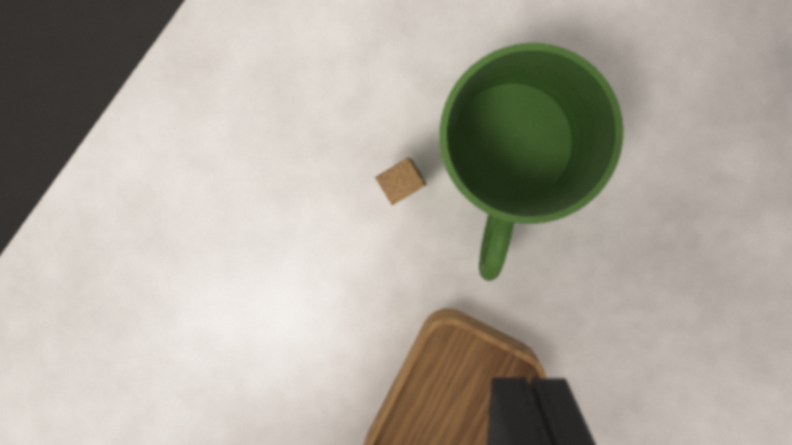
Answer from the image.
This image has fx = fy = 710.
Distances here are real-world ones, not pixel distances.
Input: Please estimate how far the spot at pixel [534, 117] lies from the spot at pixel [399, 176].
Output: 10.7 cm
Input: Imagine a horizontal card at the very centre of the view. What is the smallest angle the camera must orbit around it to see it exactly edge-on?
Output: 85 degrees
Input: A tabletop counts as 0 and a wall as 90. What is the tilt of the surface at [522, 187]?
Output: 0 degrees
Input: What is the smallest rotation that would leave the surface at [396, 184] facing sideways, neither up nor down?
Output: 90 degrees
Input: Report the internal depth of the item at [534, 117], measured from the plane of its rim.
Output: 8.9 cm
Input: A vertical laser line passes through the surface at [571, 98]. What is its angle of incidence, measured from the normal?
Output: 86 degrees
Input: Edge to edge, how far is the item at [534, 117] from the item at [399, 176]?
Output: 1.3 cm
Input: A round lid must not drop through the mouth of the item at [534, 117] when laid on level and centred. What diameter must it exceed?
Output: 8.1 cm
